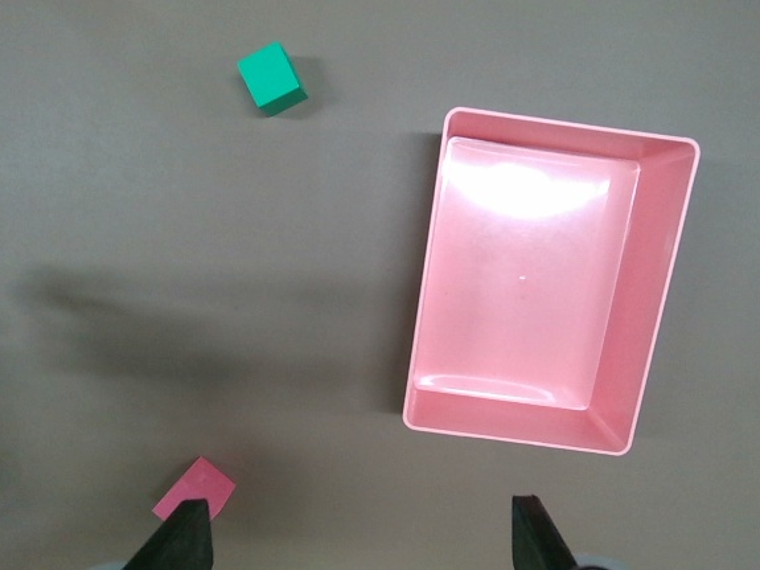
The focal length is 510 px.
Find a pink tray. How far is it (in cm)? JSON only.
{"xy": [656, 303], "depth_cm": 51.5}
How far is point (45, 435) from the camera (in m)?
0.663
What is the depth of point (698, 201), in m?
0.579
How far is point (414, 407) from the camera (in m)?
0.578
